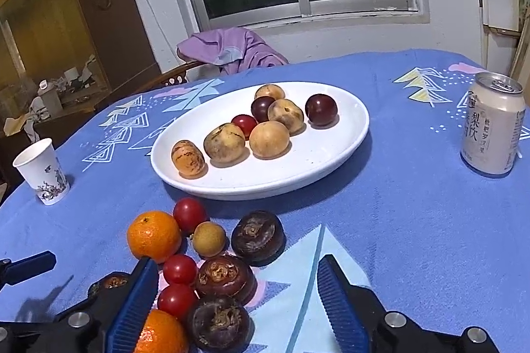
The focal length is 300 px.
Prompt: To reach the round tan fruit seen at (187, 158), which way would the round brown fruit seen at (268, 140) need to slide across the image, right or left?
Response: left

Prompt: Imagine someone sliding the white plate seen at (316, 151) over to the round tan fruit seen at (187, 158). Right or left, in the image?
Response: left

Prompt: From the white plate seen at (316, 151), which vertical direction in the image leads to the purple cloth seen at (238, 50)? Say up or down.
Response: up

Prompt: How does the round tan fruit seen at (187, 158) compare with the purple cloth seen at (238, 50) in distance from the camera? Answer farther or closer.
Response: closer

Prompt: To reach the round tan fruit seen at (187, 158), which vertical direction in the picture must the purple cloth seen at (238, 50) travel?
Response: down

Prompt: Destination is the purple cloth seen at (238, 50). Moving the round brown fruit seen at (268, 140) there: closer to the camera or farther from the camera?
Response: farther

